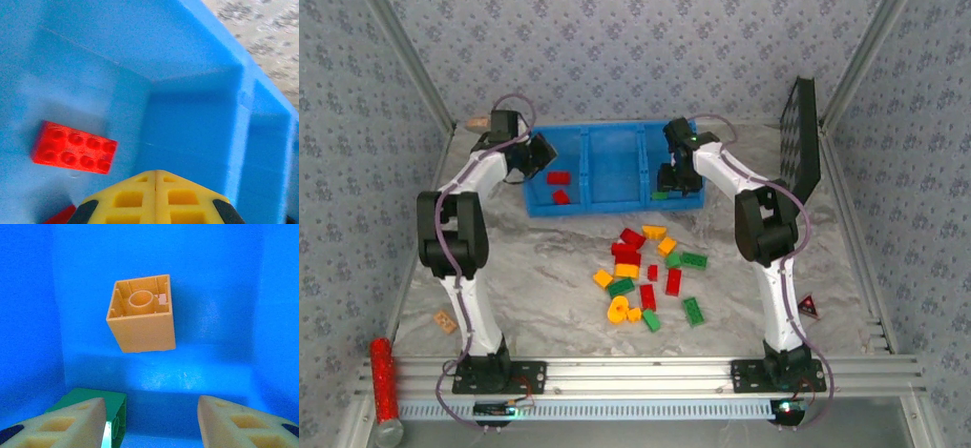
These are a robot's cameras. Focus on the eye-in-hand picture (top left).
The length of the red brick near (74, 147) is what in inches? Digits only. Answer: 2.5
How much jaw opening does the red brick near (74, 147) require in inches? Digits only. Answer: 1.2
